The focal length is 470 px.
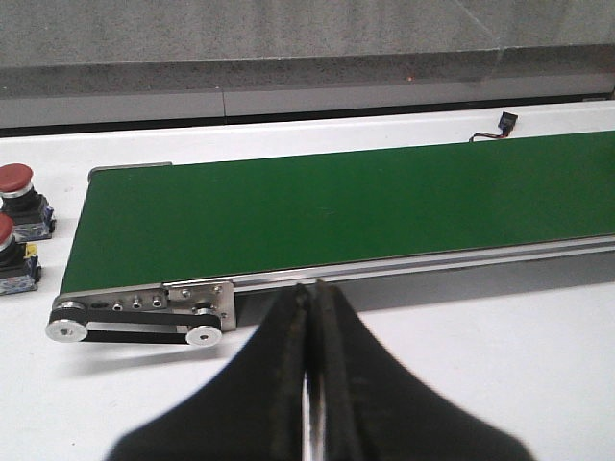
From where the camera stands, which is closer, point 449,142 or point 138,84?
point 138,84

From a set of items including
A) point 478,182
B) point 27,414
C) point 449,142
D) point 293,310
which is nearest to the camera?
point 293,310

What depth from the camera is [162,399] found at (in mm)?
367

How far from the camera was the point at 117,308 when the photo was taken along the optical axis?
358 mm

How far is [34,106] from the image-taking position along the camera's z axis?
59.0 centimetres

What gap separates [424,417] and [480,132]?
64.1 centimetres

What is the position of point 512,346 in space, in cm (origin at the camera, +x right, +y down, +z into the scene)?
(17.7, 11.8, 41.0)

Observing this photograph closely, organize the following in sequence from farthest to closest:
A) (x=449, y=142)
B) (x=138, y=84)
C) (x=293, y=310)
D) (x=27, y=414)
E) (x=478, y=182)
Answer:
(x=449, y=142) > (x=138, y=84) > (x=478, y=182) > (x=27, y=414) > (x=293, y=310)

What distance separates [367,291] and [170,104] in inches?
14.21

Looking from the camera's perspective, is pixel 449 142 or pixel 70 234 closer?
pixel 70 234

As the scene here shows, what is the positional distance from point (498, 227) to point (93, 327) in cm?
34.1

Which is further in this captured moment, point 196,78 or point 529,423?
point 196,78

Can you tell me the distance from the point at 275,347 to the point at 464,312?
387 millimetres

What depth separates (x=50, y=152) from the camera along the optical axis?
1.926 ft

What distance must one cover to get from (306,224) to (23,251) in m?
0.251

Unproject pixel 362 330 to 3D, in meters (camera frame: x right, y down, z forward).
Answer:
(0.011, 0.024, 0.091)

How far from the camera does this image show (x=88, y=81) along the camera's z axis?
575 millimetres

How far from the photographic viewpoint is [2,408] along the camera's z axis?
14.01 inches

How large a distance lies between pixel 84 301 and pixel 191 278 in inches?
3.07

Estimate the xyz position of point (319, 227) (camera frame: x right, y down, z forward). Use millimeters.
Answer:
(10, 16, 411)

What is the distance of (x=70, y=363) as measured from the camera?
1.263 feet

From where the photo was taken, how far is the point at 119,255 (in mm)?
380

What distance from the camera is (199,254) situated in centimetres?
38.4
